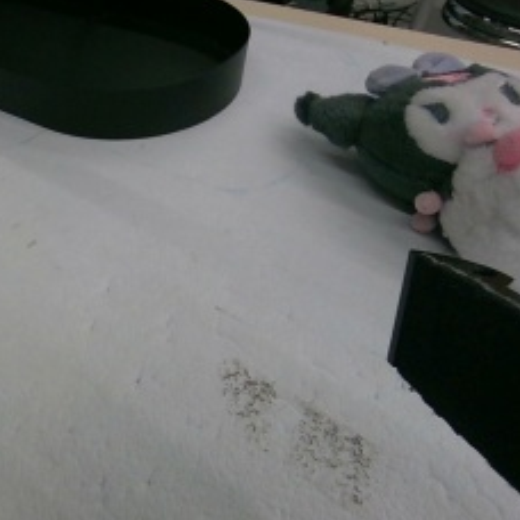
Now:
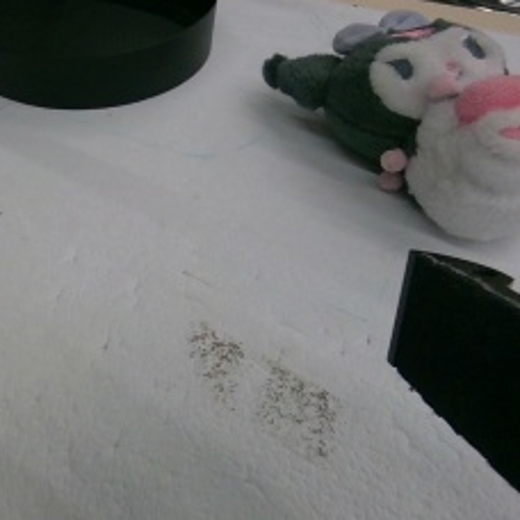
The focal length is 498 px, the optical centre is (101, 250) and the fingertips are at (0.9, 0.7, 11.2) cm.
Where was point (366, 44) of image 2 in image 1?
[400, 86]
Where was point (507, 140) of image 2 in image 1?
out of view
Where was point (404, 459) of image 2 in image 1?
[442, 511]
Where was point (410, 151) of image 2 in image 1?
[445, 195]
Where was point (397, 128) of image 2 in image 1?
[433, 171]
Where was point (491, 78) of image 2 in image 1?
out of view
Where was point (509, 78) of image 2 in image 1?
out of view
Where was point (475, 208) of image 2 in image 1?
[513, 255]
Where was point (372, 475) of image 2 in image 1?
out of view
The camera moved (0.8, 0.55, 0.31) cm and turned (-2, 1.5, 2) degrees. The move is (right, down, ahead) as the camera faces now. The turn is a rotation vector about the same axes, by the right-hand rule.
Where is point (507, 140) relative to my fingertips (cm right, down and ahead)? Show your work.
Match in image 1: out of view, so can't triangulate
Depth ≈ 15.3 cm
Right of the camera = (x − centre x) × depth ÷ focal length = (507 − 101) × 15.3 ÷ 498 = 12.5 cm
Down from the camera = (y − centre y) × depth ÷ focal length = (140 − 250) × 15.3 ÷ 498 = -3.4 cm
Offset = (right, down, depth) − fingertips = (12.5, -3.4, 15.3) − (0.9, 0.7, 11.2) = (11.6, -4.1, 4.1) cm
Between the fingers? no
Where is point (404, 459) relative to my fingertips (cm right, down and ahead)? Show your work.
Match in image 1: (442, 511)
Lens distortion: small
Corrected for the turn = (442, 511) rotated by (2, -1.5, -2) degrees = (426, 474)
Parallax in x = 426 − 404 = 22 px
Pixels from centre = 426 − 101 = 325 px
Depth = (focal length × move right − pixels from centre × move ahead) ÷ parallax = (498 × 0.8 − 325 × 0.31) ÷ 22 = (398.4 − 100.75) ÷ 22 = 297.65 ÷ 22 = 13.5 cm
Right of the camera ≈ 8.3 cm
Down from the camera ≈ 5.8 cm
Offset = (right, down, depth) − fingertips = (8.3, 5.8, 13.5) − (0.9, 0.7, 11.2) = (7.4, 5.1, 2.3) cm
Between the fingers? no
